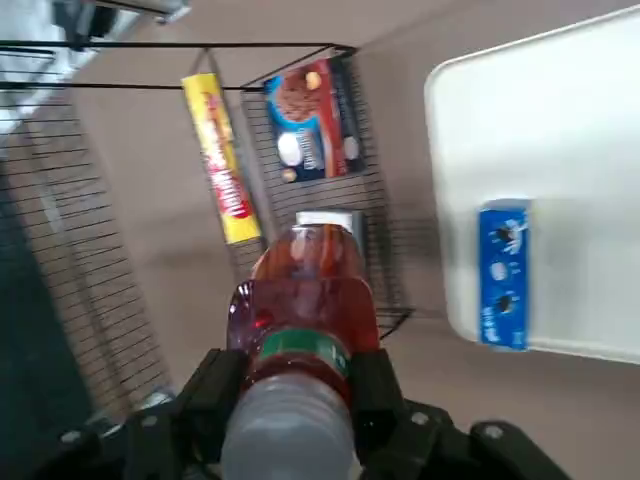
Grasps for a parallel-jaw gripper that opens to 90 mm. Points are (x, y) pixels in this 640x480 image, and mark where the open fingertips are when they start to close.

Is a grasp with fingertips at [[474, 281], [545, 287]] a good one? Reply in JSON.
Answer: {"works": true}

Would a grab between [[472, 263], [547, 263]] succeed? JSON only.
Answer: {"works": true}

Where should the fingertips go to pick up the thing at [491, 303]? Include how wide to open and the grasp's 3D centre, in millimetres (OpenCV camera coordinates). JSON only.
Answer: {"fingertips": [[475, 270], [542, 275]], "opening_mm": 77, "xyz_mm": [228, 36, 475]}

